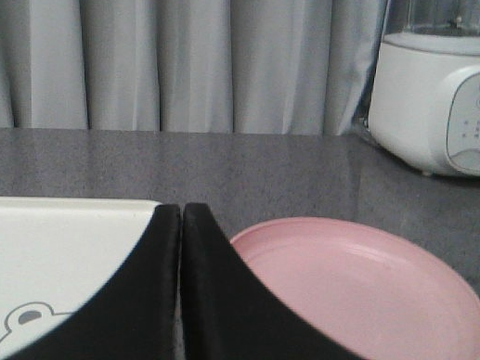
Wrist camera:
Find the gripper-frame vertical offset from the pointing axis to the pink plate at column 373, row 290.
19.6 centimetres down
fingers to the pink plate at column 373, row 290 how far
32.3 centimetres
